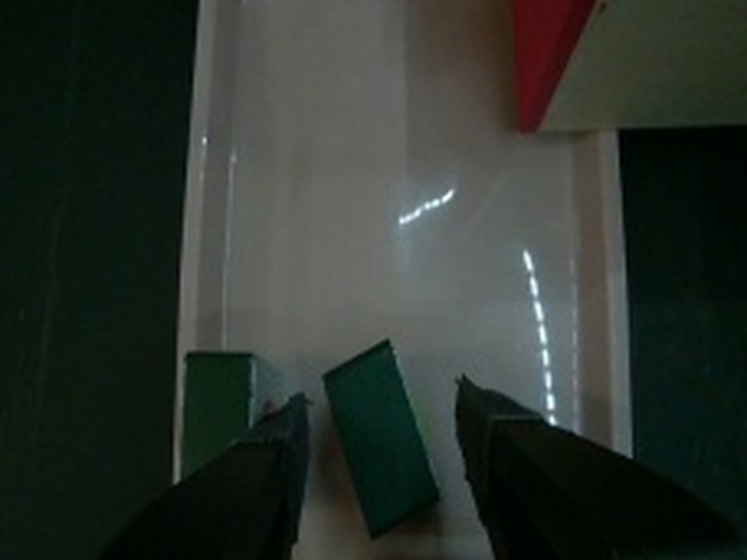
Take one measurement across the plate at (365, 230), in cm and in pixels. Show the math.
True span ≈ 14.8 cm
Edge pixels: (178, 343), (624, 343)
Apparent span = 624 - 178 = 446 px
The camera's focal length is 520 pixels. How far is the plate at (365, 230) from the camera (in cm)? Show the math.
Distance = focal length · true span / apparent span = 520 · 14.8 / 446 = 17.3 cm
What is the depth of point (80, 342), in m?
0.187
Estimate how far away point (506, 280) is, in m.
0.179
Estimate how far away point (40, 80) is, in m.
0.204
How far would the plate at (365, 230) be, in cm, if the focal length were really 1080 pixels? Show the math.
Distance = focal length · true span / apparent span = 1080 · 14.8 / 446 = 35.8 cm
